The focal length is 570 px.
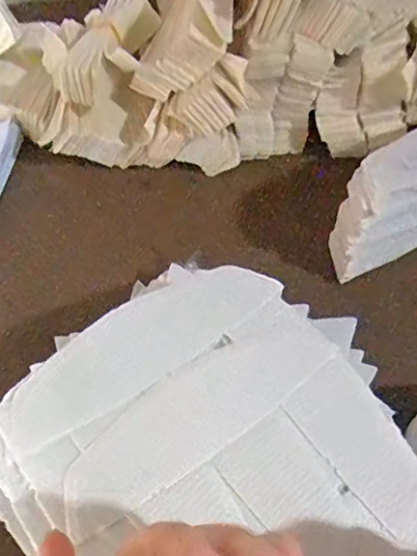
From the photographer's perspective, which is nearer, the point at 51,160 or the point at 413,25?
the point at 413,25

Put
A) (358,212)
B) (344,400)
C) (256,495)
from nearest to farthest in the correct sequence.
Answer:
1. (256,495)
2. (344,400)
3. (358,212)

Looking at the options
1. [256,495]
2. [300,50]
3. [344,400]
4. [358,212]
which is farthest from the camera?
[300,50]

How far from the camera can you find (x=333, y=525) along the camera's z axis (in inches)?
11.30

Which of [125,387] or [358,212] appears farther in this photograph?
[358,212]

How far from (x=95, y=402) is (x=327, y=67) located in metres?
0.32

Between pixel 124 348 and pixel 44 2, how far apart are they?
463mm

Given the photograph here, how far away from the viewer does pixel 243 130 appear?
50.2 cm

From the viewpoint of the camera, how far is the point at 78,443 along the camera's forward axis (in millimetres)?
289

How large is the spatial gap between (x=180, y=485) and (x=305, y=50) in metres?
0.33

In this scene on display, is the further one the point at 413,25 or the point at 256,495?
the point at 413,25

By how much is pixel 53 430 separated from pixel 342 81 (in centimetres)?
34.7

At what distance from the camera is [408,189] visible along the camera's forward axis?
1.316 ft

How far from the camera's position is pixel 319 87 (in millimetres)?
477

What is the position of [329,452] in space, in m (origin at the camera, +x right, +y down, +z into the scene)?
(0.065, 0.095, 0.309)

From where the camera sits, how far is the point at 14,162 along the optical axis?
49.1 centimetres

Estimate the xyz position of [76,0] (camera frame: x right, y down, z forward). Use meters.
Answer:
(-0.139, -0.289, 0.625)

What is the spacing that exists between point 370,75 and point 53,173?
0.27 meters

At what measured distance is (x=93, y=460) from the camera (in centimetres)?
28.6

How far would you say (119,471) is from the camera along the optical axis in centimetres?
28.5

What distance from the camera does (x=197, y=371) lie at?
32.3 centimetres

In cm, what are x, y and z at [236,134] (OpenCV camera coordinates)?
(2.2, -12.0, 50.5)

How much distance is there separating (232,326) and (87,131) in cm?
21.8
